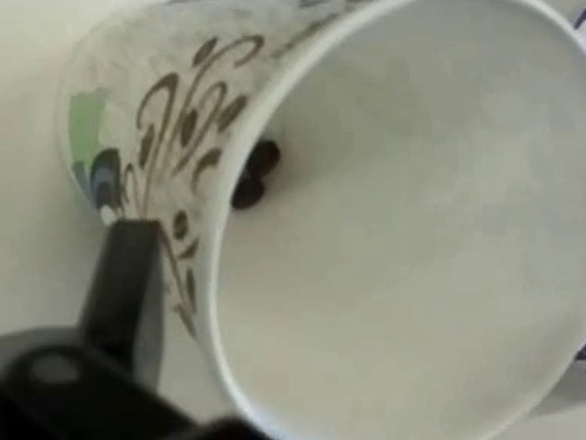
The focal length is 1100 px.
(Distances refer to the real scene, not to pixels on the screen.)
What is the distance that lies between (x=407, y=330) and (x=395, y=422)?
28 millimetres

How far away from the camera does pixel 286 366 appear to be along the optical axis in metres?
0.22

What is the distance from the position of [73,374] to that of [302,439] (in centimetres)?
8.2

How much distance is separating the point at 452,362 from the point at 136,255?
0.10 meters

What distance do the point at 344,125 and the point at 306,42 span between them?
99 mm

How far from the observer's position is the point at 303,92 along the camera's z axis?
28.4 centimetres

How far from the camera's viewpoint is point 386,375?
0.730 ft

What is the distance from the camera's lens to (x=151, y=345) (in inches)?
5.48

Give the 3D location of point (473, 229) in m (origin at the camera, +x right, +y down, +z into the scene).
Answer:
(0.038, 0.002, 0.235)

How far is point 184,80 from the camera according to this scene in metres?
0.20

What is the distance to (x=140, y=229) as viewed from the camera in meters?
0.15

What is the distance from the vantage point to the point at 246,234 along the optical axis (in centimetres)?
29.4

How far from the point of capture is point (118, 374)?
115 mm

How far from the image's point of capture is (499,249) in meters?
0.23

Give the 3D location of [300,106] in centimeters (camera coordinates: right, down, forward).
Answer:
(0.2, -3.0, 28.5)

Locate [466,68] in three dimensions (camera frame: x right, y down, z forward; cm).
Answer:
(3.4, -3.0, 21.7)
